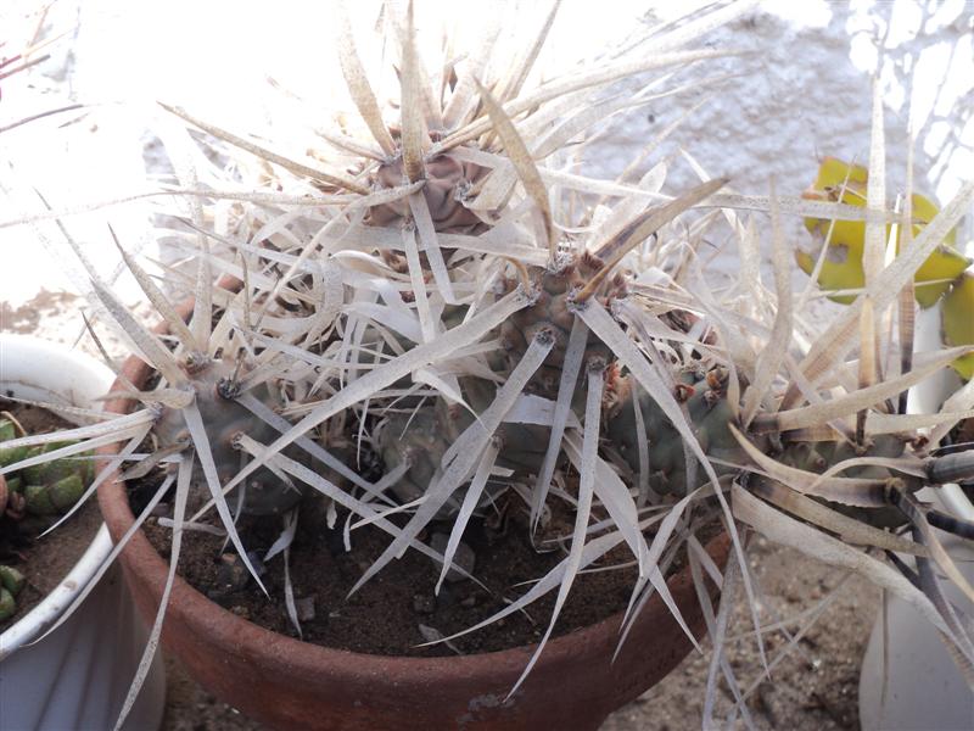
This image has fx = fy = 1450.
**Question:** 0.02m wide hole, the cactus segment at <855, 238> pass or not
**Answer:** Nope

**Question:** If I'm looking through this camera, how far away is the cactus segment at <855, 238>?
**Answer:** It's about 16.8in away.

